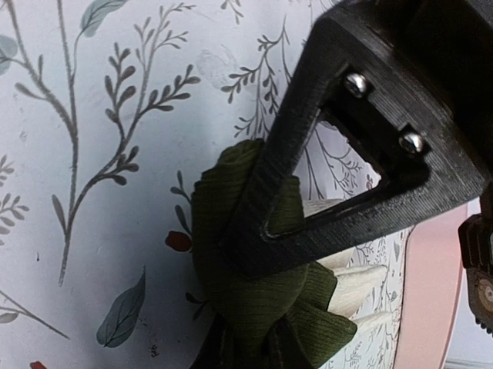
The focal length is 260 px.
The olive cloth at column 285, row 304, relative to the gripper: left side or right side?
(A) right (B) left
(A)
